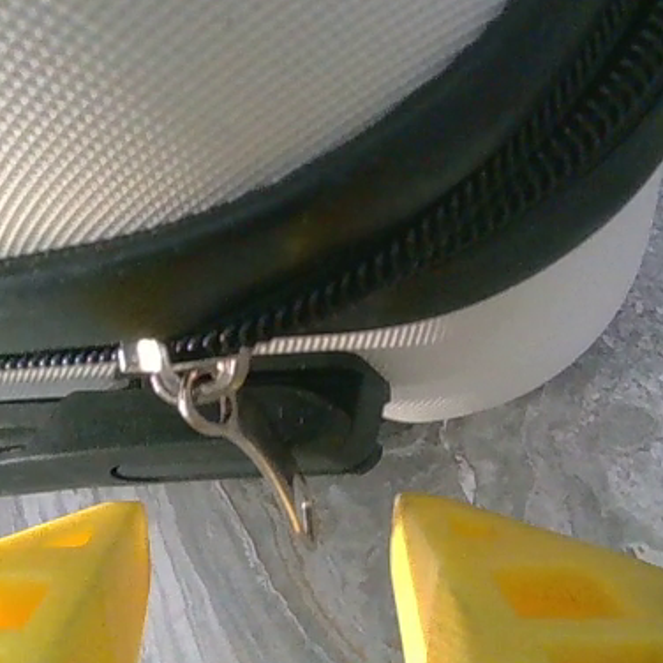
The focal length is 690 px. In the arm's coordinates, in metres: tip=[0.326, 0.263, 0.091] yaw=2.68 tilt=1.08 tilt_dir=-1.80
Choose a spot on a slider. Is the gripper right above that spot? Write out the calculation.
Slider: pixel (159, 358)
Where the gripper would land: (405, 602)
Offset right in the image ≈ 0.003 m
Offset up in the image ≈ 0.010 m
Image right, in the arm's axes = (cos(yaw), sin(yaw)) = (cos(2.68), sin(2.68)) = (-0.895, 0.445)
Image up, in the arm's axes = (-sin(yaw), cos(yaw)) = (-0.445, -0.895)
Move = offset right * image right + offset up * image up = 0.003 * (-0.895, 0.445) + 0.010 * (-0.445, -0.895) = (-0.007, -0.008) m
Goal = tip + move = (0.326, 0.263) + (-0.007, -0.008) = (0.319, 0.255) m
Distance to move = sqrt((-0.007)^2 + (-0.008)^2) = 0.011 m
Lined up (within 0.02 m)? 0.011 < 0.02, so yes
